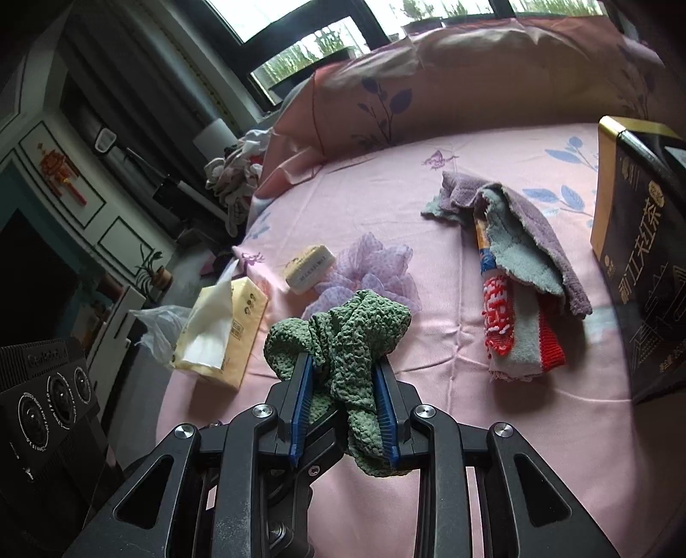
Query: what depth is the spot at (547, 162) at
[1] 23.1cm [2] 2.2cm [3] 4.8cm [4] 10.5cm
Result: 1
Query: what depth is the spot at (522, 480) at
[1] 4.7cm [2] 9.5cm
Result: 1
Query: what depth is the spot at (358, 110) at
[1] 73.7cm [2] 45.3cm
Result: 2
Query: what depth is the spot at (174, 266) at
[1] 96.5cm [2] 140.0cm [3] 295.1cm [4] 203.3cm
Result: 4
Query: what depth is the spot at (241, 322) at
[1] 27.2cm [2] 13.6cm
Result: 1
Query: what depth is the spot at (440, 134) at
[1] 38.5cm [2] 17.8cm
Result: 1
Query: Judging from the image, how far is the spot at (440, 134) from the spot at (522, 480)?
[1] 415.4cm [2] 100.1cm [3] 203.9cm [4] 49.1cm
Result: 4
